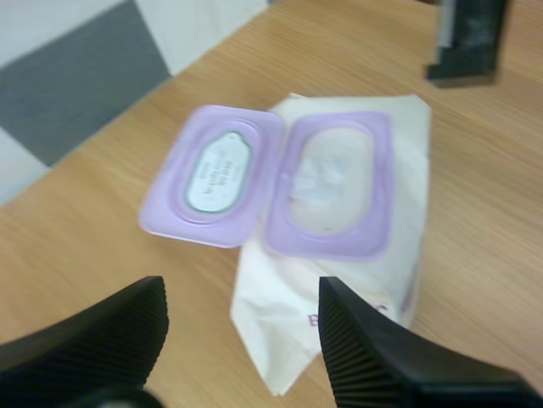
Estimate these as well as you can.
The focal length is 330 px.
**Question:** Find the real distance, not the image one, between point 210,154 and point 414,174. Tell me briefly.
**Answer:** Straight-line distance, point 210,154 to point 414,174: 13.0 cm.

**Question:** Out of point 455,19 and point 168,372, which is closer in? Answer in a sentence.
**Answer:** The nearer to the camera, of point 455,19 and point 168,372, is point 455,19.

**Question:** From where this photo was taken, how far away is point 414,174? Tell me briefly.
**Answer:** The camera depth at point 414,174 is 19.9 cm.

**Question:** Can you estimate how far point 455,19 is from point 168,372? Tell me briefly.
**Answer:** The straight-line distance between point 168,372 and point 455,19 is 25.1 cm.

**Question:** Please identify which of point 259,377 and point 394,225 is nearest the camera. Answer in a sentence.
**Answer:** Measured from the camera, the closer of point 259,377 and point 394,225 is point 394,225.

